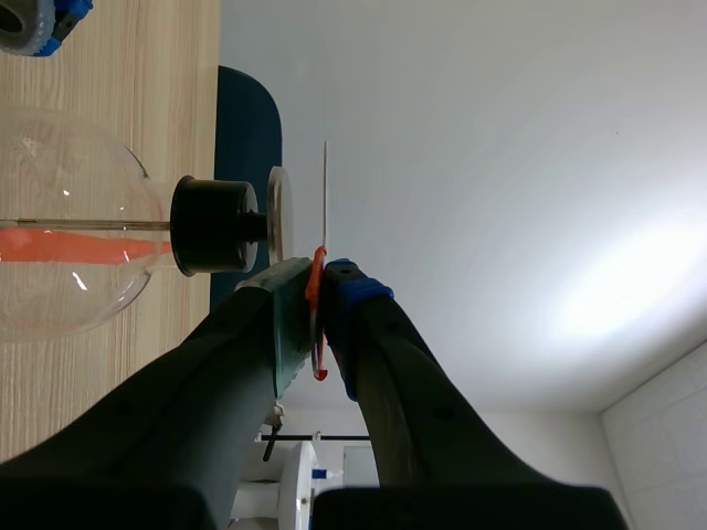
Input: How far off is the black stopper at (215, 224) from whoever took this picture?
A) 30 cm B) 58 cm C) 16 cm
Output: C
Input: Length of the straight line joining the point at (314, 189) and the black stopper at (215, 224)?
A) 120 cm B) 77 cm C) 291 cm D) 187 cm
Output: A
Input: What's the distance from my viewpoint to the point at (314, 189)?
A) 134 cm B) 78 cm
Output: A
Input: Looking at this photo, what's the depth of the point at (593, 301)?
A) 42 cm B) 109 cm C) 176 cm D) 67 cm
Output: C
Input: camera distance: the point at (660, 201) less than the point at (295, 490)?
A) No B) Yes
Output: B
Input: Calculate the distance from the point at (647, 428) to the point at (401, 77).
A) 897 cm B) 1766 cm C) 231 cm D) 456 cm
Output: C
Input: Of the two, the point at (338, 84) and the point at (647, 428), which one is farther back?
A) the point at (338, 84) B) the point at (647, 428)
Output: B
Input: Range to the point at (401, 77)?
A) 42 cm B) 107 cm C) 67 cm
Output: B
